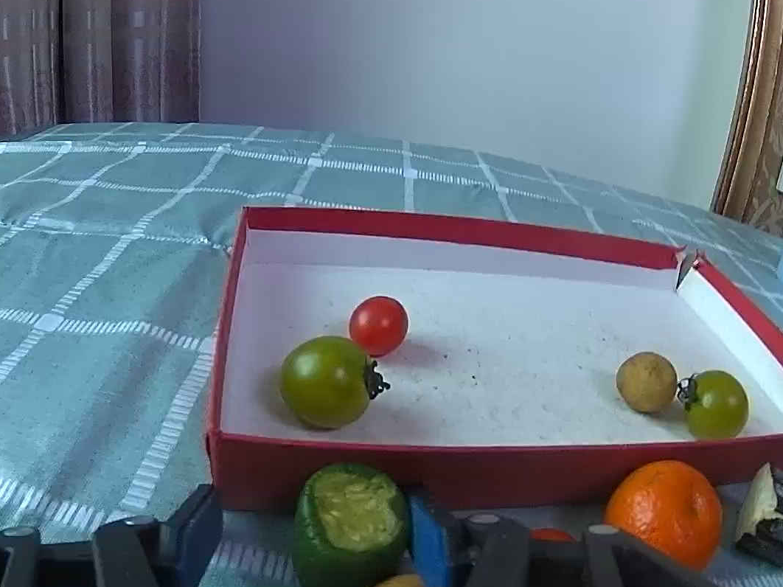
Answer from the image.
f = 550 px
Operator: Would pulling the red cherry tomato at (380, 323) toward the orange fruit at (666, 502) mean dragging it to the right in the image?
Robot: Yes.
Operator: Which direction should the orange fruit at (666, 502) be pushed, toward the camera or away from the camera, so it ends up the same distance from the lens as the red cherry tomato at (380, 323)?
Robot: Away from the camera.
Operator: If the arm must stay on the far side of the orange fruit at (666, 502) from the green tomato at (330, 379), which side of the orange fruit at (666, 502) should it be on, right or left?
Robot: Right.
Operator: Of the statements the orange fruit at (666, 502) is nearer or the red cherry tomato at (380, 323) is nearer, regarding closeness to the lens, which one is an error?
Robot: The red cherry tomato is nearer.
